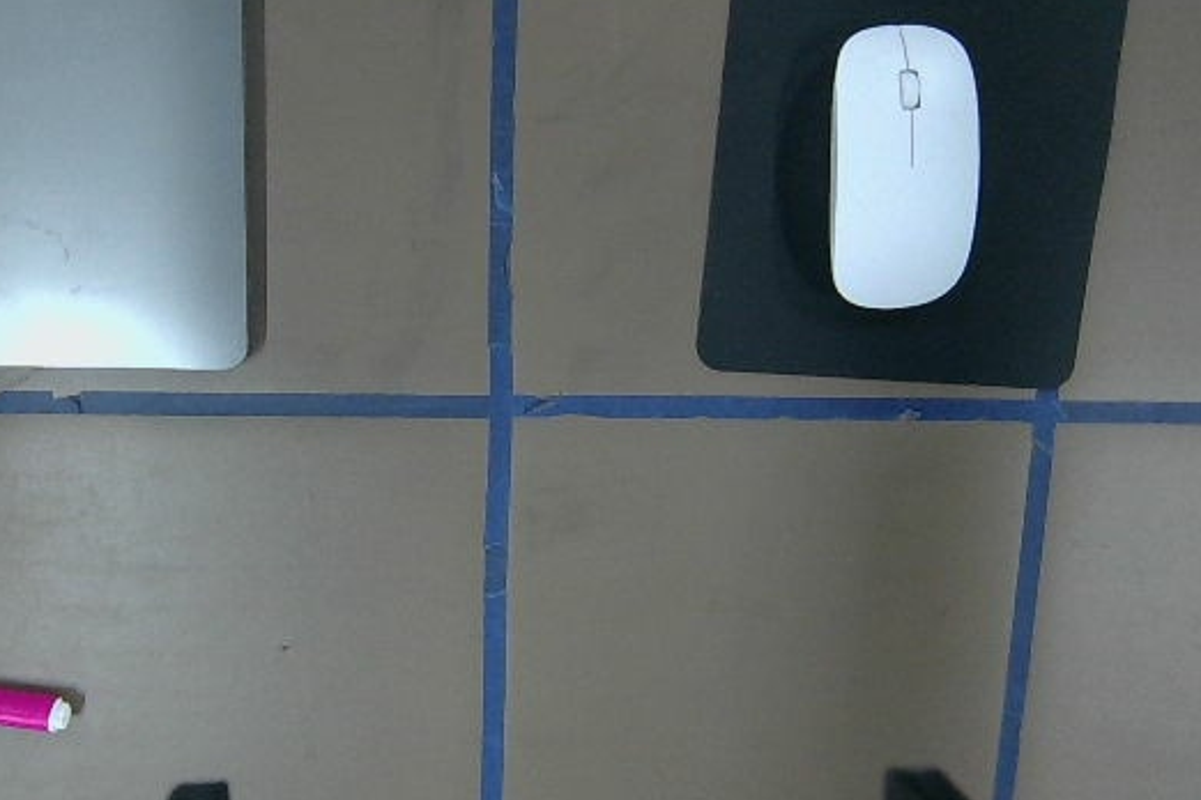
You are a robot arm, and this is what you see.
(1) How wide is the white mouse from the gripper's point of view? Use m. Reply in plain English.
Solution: It's about 0.059 m across.
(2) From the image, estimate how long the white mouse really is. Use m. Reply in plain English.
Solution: That's around 0.111 m.
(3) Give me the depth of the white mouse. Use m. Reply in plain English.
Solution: 0.417 m, roughly.
